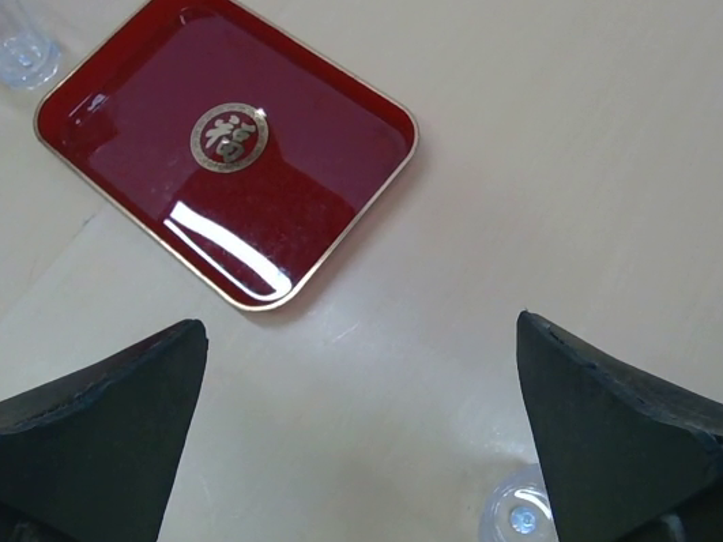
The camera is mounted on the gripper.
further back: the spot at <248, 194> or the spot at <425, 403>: the spot at <248, 194>
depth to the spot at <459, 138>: 36 centimetres
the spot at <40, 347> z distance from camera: 34 centimetres
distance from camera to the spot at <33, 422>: 8 centimetres
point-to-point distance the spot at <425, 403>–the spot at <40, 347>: 24 centimetres
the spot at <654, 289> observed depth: 32 centimetres
